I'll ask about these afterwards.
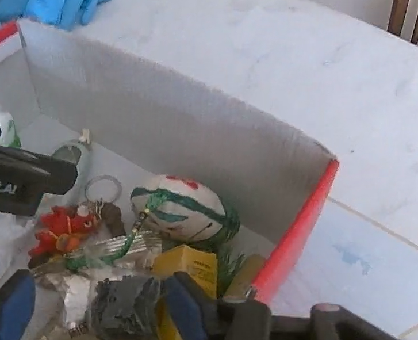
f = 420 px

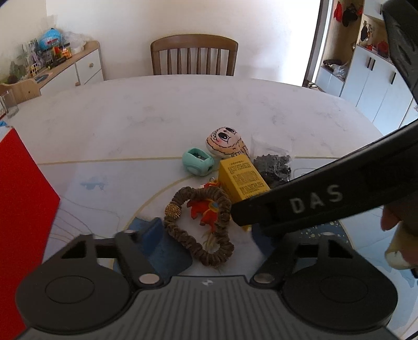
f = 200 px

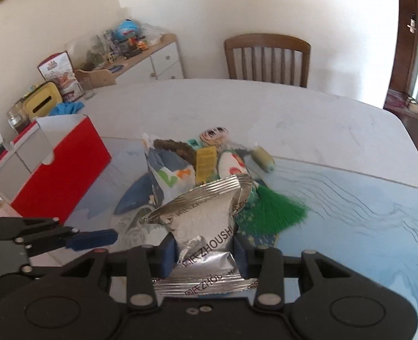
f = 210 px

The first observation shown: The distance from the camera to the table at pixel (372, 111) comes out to 42.5 centimeters.
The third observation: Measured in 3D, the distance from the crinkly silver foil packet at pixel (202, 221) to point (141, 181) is 24.3 centimeters.
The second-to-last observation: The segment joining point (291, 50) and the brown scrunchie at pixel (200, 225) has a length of 123.9 centimeters.
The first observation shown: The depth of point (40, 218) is 30.4 centimeters.
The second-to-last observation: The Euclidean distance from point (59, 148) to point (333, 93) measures 286.6 centimeters.
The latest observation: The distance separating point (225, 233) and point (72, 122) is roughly 40.2 centimeters.
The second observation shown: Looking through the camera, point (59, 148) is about 24.4 centimeters away.
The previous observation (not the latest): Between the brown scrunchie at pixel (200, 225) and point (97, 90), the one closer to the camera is the brown scrunchie at pixel (200, 225).
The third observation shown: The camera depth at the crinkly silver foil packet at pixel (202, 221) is 13.8 centimeters.
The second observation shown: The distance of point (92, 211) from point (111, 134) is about 13.5 centimeters.
